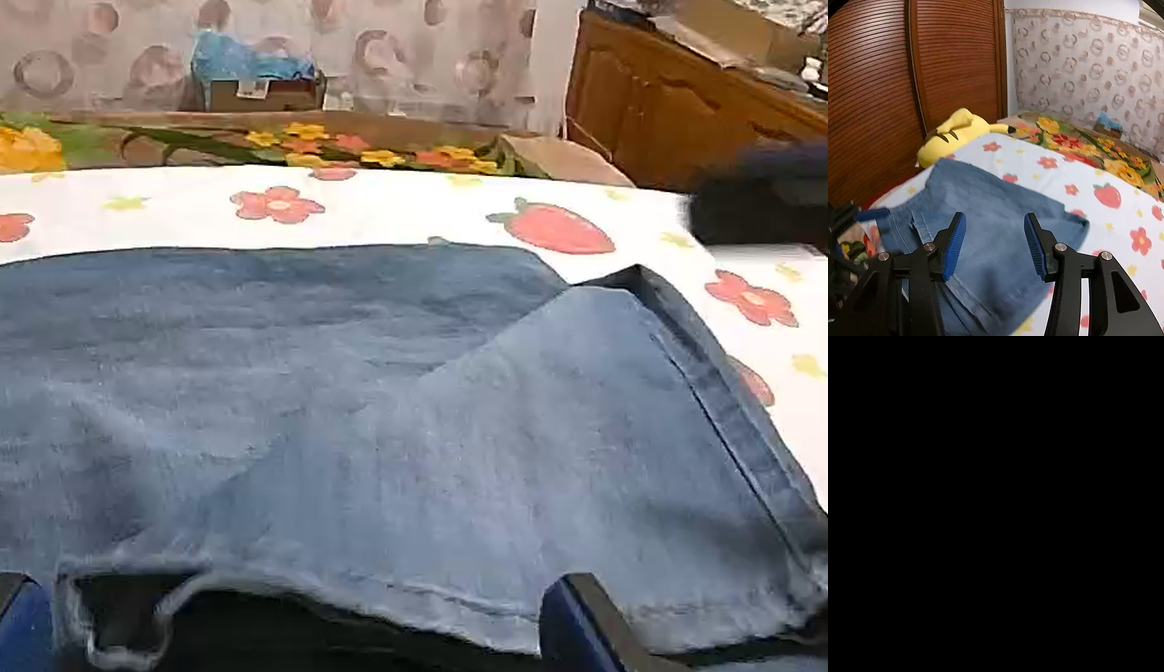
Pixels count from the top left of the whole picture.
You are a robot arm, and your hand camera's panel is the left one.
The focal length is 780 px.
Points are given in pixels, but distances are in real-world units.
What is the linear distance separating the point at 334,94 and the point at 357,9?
25.3cm

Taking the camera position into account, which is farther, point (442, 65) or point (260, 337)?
point (442, 65)

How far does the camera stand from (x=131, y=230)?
38.6 cm

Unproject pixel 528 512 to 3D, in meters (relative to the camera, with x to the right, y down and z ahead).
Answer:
(0.031, 0.047, 0.203)

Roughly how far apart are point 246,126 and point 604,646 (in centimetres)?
140.0

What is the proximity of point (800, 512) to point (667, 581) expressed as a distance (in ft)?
0.17

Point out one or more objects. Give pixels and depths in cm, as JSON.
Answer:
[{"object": "wooden dresser", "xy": [715, 101], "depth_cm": 178.6}]

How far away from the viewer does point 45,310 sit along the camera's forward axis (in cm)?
23.3

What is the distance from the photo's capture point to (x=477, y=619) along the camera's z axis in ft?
0.54

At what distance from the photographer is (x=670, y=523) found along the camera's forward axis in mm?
206

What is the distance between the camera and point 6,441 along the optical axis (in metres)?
0.20

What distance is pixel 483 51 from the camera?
216.2 centimetres

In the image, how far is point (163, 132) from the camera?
1302 mm

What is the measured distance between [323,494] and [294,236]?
235 millimetres

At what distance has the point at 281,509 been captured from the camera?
18.2cm

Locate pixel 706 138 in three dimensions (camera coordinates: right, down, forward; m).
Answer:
(0.748, -0.502, 1.831)

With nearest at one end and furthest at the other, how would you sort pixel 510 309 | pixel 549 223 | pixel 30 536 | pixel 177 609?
pixel 177 609 < pixel 30 536 < pixel 510 309 < pixel 549 223

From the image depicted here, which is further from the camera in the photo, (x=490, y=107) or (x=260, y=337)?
(x=490, y=107)
